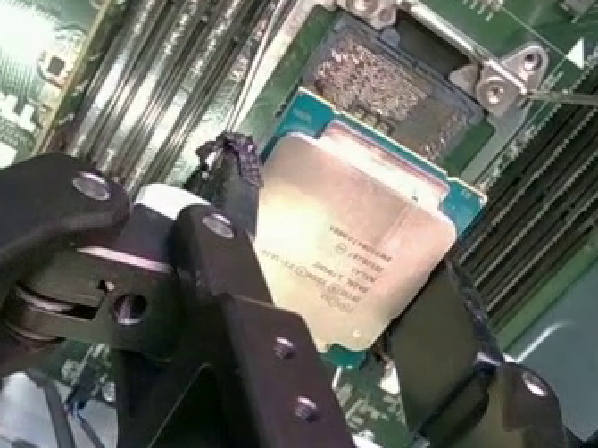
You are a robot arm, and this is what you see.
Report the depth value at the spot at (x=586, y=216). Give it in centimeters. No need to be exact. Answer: 23 centimeters
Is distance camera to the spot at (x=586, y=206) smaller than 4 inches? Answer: no
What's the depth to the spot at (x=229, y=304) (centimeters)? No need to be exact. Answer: 9 centimeters
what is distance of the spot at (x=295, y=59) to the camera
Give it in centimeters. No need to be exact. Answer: 21 centimeters
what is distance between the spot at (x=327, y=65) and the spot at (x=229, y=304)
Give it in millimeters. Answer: 134 millimeters
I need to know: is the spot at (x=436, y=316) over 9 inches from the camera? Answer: no
